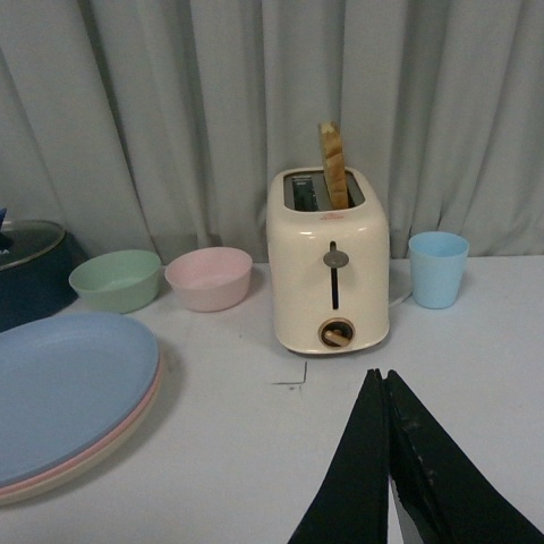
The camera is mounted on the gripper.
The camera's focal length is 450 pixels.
### If a tool sweeps the toaster seen at (x=328, y=252) leftward in the camera image, does the toaster seen at (x=328, y=252) get closer to the light blue cup seen at (x=428, y=252)?
no

### If x were measured leftward from the right edge, which of the light blue cup seen at (x=428, y=252) and the image centre would have the higher x, the centre or the object?
the centre

